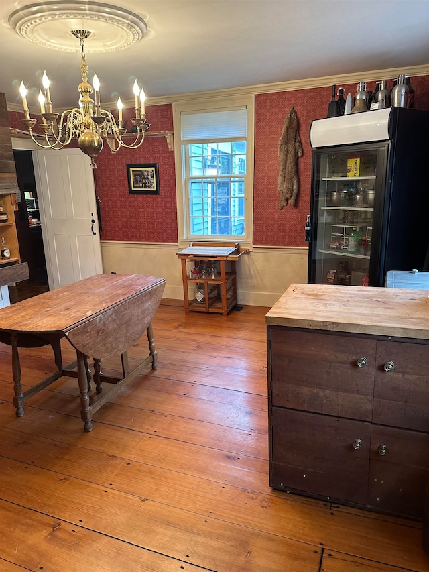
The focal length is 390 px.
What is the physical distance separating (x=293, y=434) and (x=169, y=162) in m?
3.75

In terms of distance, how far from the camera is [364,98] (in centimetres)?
317

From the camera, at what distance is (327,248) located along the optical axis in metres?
3.67

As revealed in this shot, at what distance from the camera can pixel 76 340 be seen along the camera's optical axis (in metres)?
2.12

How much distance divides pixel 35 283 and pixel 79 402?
3935mm

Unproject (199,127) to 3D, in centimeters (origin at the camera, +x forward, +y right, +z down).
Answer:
(444, -17, -181)

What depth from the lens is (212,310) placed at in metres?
4.41

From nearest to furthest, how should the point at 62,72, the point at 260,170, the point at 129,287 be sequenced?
the point at 129,287 → the point at 62,72 → the point at 260,170

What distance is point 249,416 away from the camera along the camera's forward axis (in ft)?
7.95

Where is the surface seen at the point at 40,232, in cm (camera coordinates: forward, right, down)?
(636, -285, -88)

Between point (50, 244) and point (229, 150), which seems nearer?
point (229, 150)

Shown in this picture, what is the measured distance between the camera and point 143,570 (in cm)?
145

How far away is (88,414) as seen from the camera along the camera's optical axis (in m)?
2.32

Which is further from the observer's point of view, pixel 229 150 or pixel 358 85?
pixel 229 150

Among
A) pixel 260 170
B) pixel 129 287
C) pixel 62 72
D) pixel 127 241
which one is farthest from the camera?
pixel 127 241

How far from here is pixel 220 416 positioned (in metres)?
2.43

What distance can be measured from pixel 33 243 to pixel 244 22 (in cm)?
504

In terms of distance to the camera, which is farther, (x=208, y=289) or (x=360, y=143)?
(x=208, y=289)

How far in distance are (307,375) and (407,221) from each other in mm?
2191

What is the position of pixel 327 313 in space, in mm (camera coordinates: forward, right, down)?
(1589, 462, 112)

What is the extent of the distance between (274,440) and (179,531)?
54 cm

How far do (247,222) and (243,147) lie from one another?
84cm

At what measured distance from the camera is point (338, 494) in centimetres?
168
